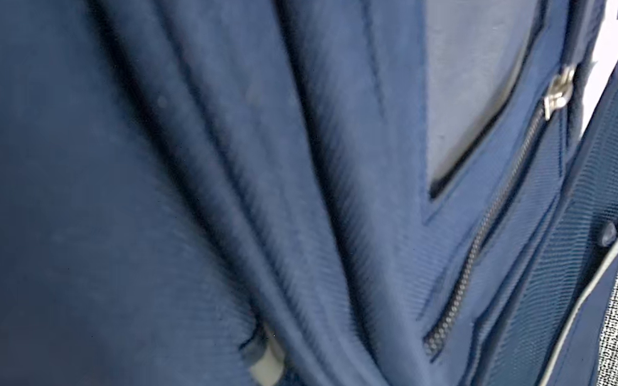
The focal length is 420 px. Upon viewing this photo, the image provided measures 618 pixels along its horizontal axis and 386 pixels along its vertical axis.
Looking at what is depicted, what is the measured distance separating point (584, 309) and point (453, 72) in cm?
15.9

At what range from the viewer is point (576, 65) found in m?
0.145

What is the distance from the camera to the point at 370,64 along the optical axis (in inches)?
2.54

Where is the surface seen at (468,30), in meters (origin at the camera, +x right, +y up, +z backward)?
(0.032, 0.031, -0.099)

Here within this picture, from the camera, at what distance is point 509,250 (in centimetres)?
12.9

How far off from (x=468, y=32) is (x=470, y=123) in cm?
1.8

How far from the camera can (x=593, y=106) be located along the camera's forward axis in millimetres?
163

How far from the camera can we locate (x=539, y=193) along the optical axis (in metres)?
0.139

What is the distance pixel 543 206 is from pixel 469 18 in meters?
0.070

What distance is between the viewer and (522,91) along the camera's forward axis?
0.396 feet

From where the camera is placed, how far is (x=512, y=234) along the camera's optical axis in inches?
5.05

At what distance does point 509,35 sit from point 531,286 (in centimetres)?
7.3

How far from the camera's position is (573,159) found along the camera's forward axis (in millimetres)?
157

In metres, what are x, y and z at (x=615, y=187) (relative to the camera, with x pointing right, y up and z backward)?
(0.127, 0.000, -0.198)

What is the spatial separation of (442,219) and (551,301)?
0.334 feet

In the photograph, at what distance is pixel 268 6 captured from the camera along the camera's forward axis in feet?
0.183

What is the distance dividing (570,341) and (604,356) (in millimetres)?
469

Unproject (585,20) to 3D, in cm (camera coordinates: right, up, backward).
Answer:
(7.8, 4.5, -14.2)
